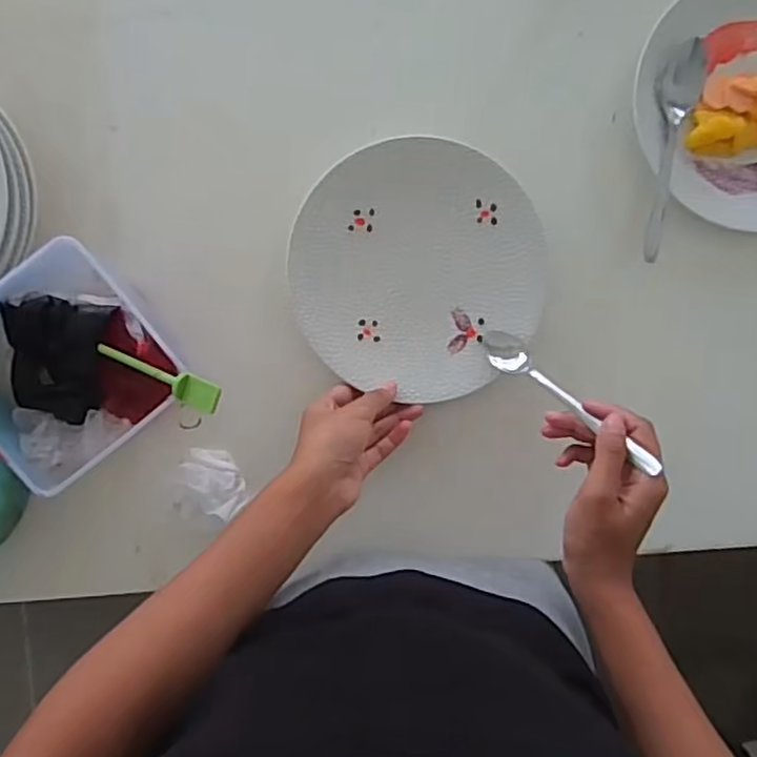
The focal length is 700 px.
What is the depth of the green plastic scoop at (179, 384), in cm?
49.6
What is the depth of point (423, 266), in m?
0.55
